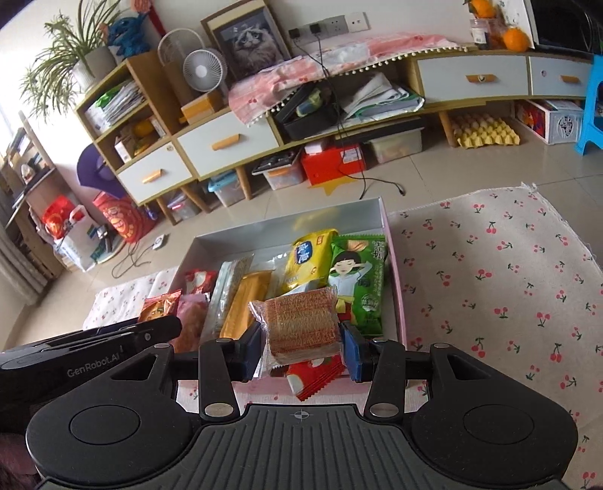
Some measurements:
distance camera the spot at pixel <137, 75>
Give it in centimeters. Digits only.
74.2

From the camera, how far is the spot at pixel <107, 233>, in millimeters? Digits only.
1411

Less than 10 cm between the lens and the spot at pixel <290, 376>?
No

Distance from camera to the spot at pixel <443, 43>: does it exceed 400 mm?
Yes

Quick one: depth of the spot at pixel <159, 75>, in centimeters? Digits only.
85.5

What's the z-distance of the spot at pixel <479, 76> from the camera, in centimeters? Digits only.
67.3

